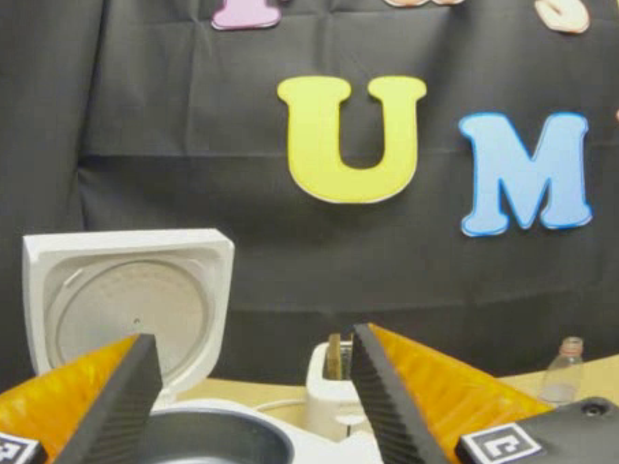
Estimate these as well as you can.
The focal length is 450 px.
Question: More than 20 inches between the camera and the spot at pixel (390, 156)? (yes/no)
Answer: yes

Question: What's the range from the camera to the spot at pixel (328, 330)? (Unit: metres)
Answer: I'd estimate 0.983 metres.

